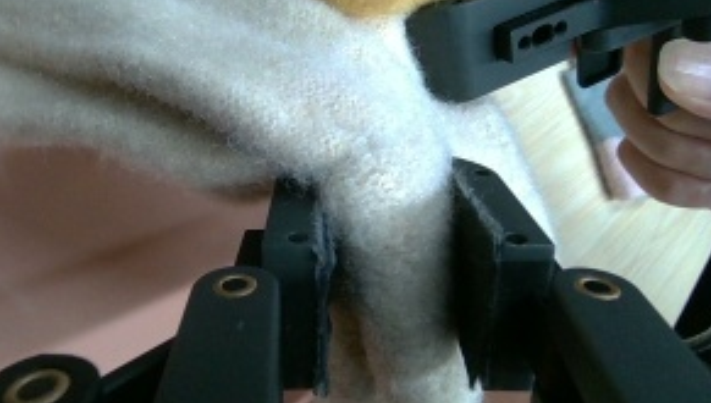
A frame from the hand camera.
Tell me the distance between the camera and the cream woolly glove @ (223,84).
I'd estimate 8.3 centimeters.
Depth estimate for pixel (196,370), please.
The depth is 5.5 centimeters.
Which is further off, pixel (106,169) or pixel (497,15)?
pixel (106,169)
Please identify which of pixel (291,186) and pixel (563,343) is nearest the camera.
Looks like pixel (563,343).
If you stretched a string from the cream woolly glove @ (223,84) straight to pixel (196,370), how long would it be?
roughly 4.6 centimeters
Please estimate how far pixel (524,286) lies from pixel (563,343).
Straight line: 1.0 centimeters.
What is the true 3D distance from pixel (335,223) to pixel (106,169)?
Approximately 12.6 centimeters.
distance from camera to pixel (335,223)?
About 8.8 centimeters from the camera.
